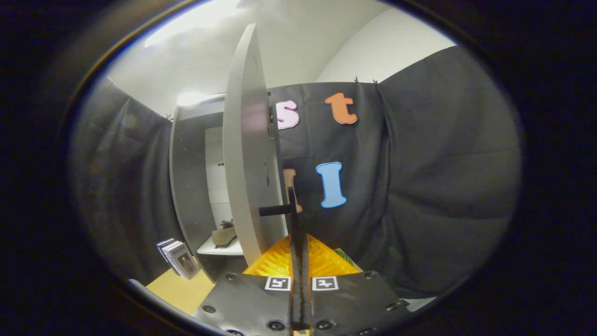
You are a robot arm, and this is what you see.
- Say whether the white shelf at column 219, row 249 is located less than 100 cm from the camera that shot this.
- yes
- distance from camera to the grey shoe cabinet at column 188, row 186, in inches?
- about 18.9 in
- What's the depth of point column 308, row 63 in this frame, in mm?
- about 1738 mm
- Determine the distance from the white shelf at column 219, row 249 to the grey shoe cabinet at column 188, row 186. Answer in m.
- about 0.302 m
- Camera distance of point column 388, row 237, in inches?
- about 35.8 in
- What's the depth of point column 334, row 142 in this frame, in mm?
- about 940 mm
